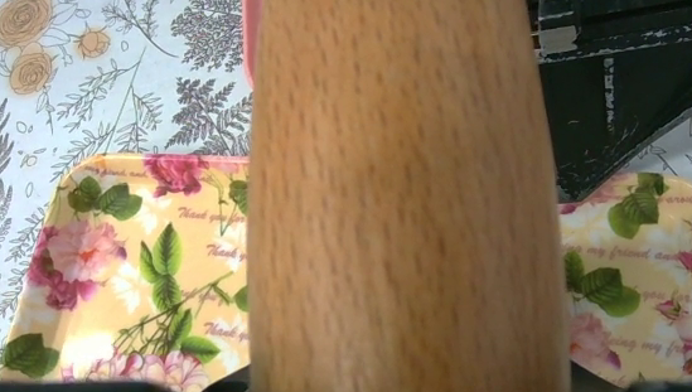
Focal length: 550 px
1. Camera distance of the spot at 168,28?
318 mm
2. How far does the spot at 77,329 lie from the point of view of this shot?
264 mm
3. At what distance from the camera does the spot at 613,180 appear?
206 mm
4. Judging from the image, how far is the spot at 29,103 from the spot at 77,329?
138 mm
5. Please identify which of the spot at 188,240 and the spot at 29,103 is nearest the camera.
the spot at 188,240
6. I'd like the distance from the camera to the spot at 240,63.
296 mm
7. The spot at 143,77 is how far from the camera?
311 mm
8. How far is the spot at 188,240 from the spot at 168,28?
127 mm
